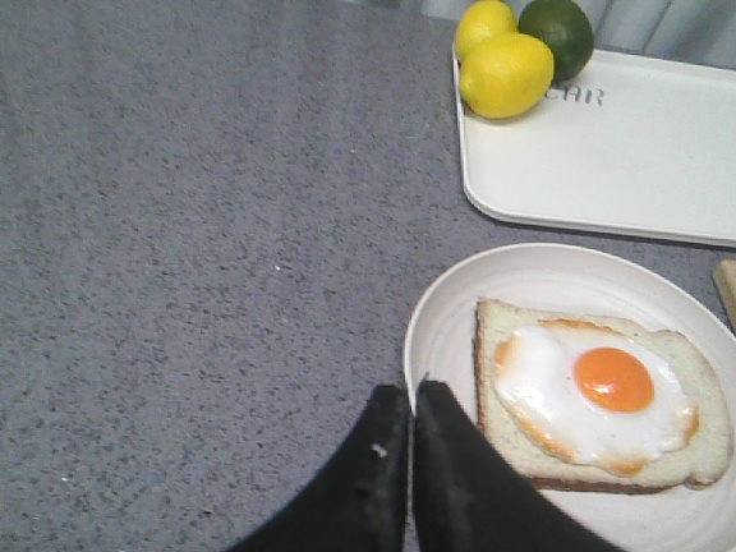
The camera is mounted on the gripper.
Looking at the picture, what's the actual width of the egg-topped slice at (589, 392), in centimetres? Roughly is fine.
10cm

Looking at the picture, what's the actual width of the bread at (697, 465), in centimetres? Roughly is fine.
14cm

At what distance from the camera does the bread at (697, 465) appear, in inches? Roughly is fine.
12in

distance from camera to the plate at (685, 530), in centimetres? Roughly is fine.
30cm

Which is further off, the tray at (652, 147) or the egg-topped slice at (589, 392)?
The tray

